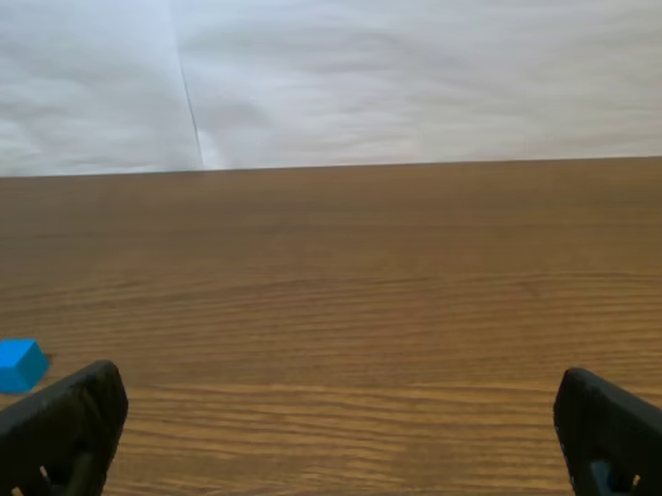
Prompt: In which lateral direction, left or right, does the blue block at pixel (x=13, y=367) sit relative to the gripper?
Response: Left

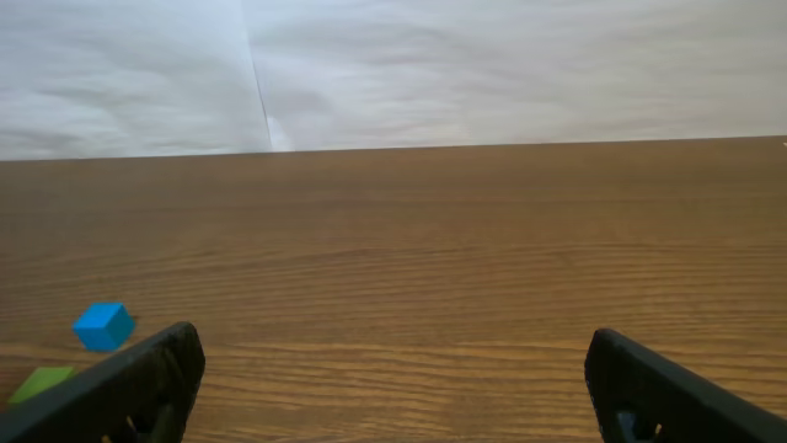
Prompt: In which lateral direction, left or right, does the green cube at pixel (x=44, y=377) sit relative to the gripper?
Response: Left

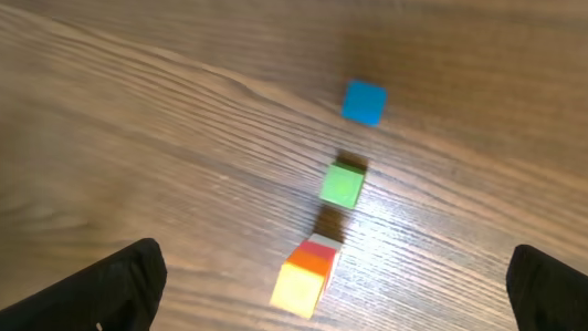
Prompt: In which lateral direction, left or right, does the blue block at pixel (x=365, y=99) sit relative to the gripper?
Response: Right

